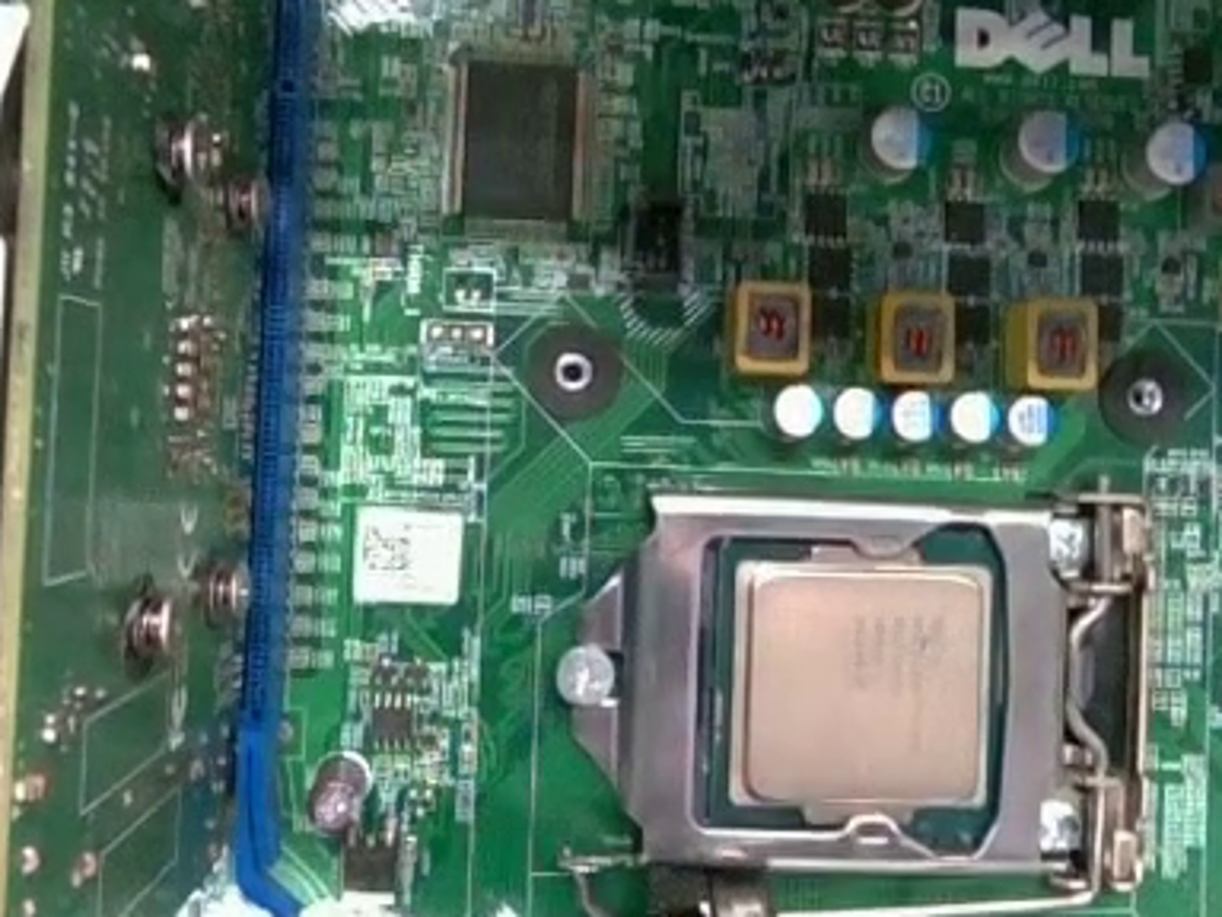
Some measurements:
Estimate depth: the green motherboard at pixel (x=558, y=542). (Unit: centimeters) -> Looking through the camera, the green motherboard at pixel (x=558, y=542) is about 15.9 centimeters away.
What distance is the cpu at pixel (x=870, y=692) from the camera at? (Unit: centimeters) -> From the viewpoint of this photo, the cpu at pixel (x=870, y=692) is 15.6 centimeters away.
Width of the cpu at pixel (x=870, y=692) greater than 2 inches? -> No.
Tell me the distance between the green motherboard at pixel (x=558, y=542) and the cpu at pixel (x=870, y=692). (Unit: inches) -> Between the green motherboard at pixel (x=558, y=542) and the cpu at pixel (x=870, y=692), the distance is 1.7 inches.
